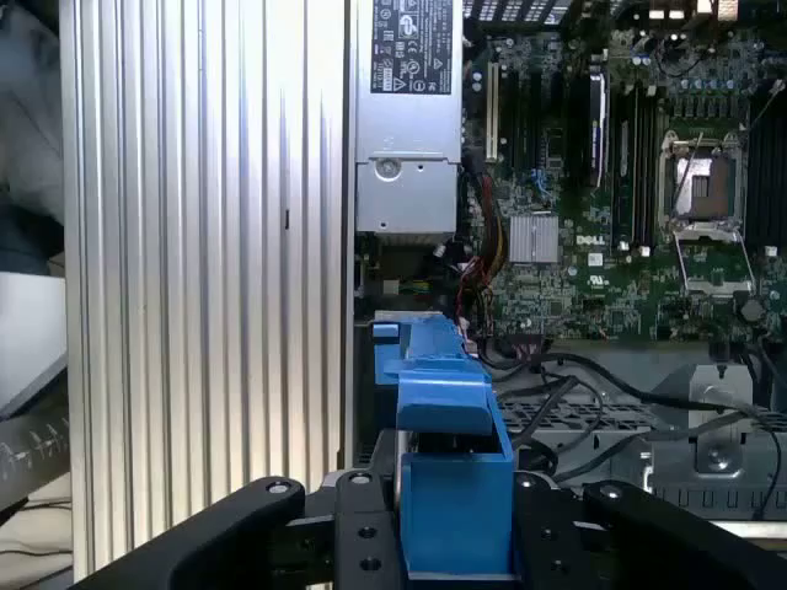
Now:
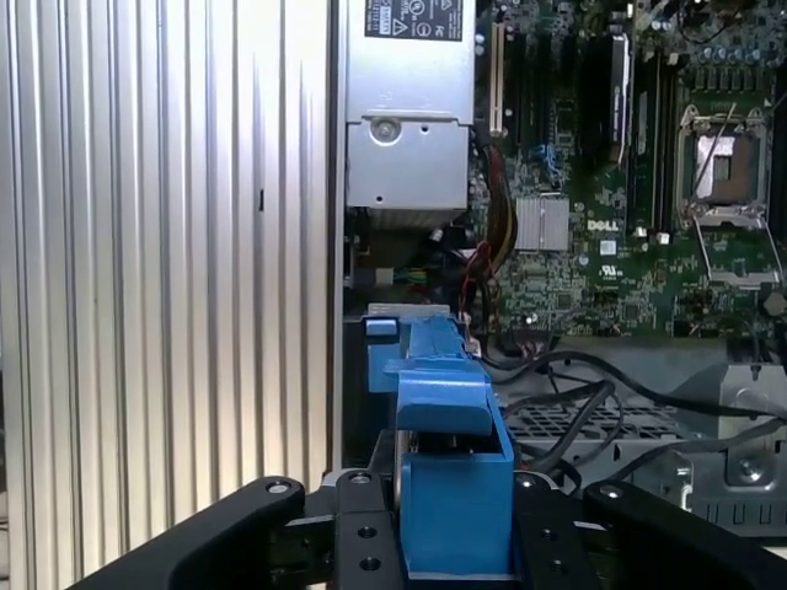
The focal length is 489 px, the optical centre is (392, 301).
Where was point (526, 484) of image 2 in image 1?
on the gripper
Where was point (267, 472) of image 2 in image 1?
[291, 459]
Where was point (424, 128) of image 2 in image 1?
[420, 166]
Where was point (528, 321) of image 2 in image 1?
[522, 326]
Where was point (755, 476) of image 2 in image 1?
[723, 464]
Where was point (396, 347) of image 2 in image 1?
[397, 347]
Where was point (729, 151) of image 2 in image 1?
[707, 172]
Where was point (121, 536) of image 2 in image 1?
[165, 513]
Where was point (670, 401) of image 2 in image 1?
[653, 398]
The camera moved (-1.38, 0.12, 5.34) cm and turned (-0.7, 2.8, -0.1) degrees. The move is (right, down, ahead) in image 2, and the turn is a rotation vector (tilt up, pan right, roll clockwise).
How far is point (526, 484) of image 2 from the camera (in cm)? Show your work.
In image 1: it moves with the camera, so can't triangulate
Estimated depth ≈ 11.8 cm
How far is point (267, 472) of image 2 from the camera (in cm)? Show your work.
In image 1: (291, 459)
Lens distortion: small
Without the rotation = (291, 459) rotated by (0.7, -2.8, 0.1) degrees = (266, 454)
Shift in y = 454 - 472 = -18 px
Pixels from centre = 454 - 301 = 153 px
Depth = (focal length * move down - pixels from centre * move ahead) / shift = (489 * 0.12 - 153 * 5.34) / (-18) = (58.68 - 817.02) / (-18) = -758.34 / (-18) = 42.1 cm
